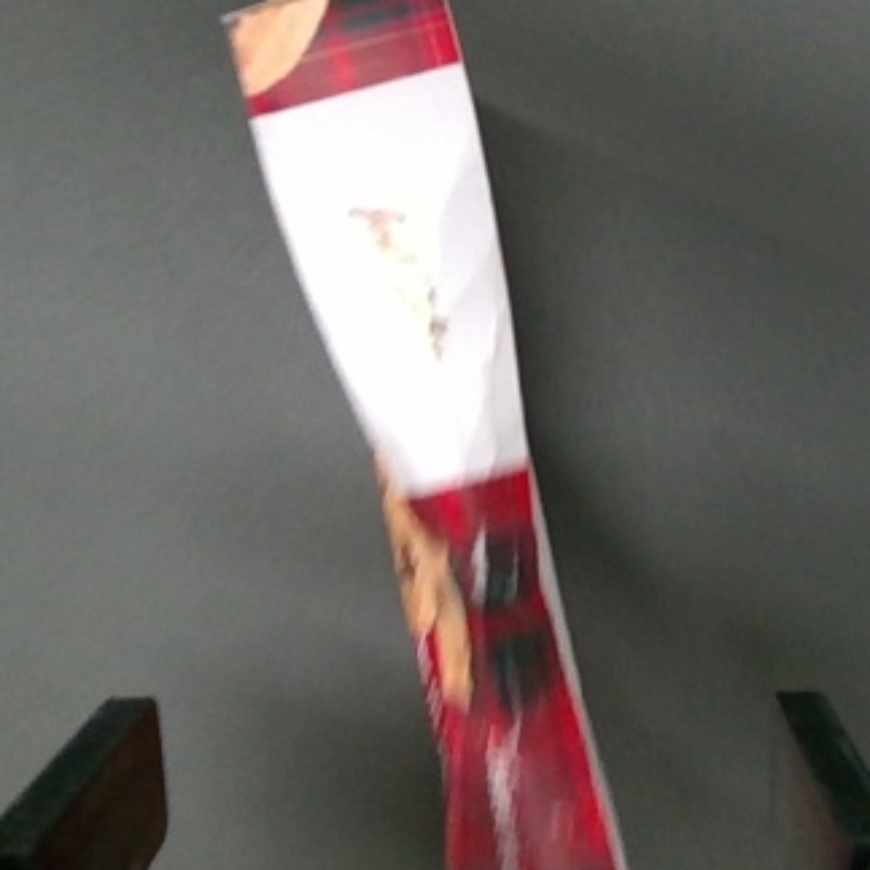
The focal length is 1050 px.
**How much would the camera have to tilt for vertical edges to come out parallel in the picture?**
83°

